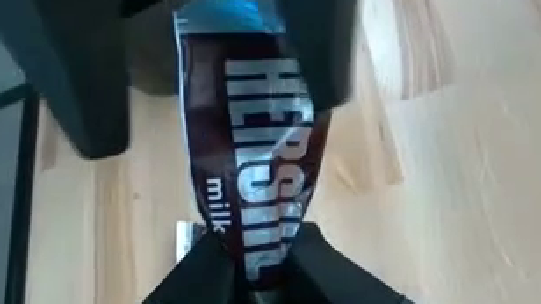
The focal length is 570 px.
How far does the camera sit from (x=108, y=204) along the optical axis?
0.397 m

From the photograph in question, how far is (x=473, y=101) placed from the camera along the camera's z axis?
1.049ft

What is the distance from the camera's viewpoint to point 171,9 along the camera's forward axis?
1.076ft

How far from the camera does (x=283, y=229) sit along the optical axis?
0.095 meters

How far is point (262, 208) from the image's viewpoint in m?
0.094

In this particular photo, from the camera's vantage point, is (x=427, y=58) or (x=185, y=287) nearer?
(x=185, y=287)

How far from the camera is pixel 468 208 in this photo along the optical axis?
0.978 ft

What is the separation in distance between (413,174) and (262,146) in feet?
0.779

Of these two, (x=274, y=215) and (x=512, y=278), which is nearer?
(x=274, y=215)

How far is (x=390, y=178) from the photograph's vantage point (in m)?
0.321

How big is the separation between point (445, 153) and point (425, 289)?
0.073m

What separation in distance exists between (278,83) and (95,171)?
13.71 inches

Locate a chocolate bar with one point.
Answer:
(252, 225)

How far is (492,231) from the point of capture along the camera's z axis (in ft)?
0.947

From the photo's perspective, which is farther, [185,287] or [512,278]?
[512,278]

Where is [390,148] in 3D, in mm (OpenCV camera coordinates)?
(66, -2, 328)

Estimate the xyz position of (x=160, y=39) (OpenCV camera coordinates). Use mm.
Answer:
(-68, -69, 345)

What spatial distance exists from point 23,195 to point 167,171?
5.39 inches
